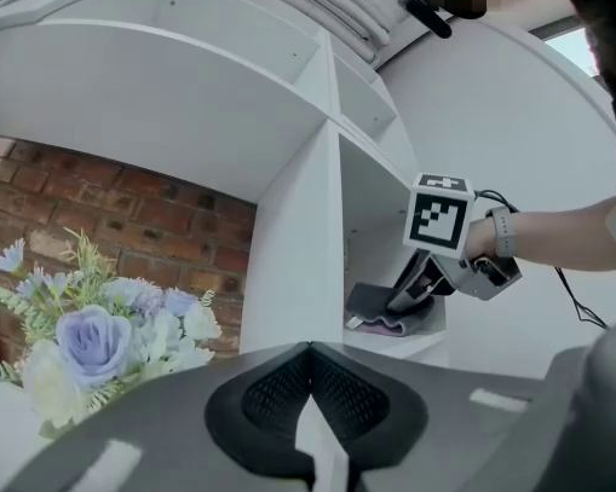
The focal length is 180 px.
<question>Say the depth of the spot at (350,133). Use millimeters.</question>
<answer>214 millimeters.</answer>
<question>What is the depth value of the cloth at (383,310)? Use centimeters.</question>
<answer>Its depth is about 26.2 centimeters.</answer>
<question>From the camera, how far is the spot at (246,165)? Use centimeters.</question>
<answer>Roughly 27.7 centimeters.</answer>
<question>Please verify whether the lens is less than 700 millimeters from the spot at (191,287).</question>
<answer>yes</answer>
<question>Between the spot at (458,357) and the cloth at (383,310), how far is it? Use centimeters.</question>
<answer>Roughly 49.4 centimeters in a straight line.</answer>
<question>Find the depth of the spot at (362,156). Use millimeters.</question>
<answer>I'd say 228 millimeters.</answer>
